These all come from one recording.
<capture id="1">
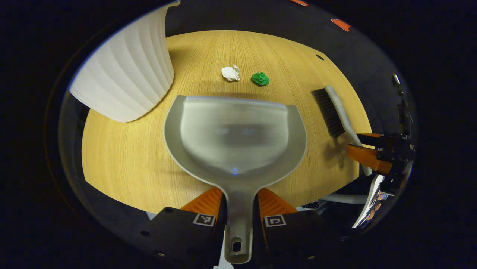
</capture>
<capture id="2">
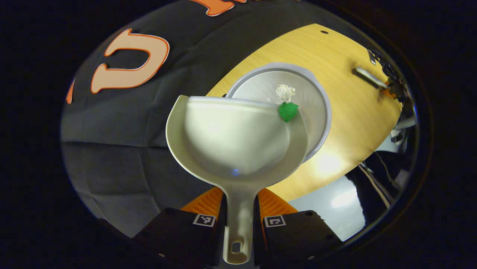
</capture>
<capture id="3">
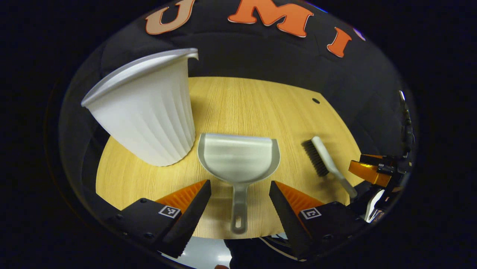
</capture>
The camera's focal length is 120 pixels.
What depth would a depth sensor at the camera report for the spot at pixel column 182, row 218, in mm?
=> ~63 millimeters
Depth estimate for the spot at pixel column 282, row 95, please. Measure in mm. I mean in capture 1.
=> ~213 millimeters
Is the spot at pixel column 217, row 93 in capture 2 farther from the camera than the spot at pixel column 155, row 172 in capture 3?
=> yes
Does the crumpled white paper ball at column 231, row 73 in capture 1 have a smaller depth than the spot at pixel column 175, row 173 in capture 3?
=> yes
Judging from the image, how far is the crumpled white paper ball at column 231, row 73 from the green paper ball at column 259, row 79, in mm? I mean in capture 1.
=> ~54 millimeters
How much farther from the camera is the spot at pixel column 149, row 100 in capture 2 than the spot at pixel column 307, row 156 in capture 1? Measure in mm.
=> 103 millimeters
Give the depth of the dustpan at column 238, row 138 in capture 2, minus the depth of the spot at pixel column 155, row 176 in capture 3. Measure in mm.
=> -41 millimeters
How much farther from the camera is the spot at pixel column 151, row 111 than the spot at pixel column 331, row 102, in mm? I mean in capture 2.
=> ~52 millimeters
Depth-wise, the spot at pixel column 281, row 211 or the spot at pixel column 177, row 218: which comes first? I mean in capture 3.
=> the spot at pixel column 177, row 218
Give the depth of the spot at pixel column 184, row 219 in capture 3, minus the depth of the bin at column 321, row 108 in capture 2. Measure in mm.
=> -122 millimeters
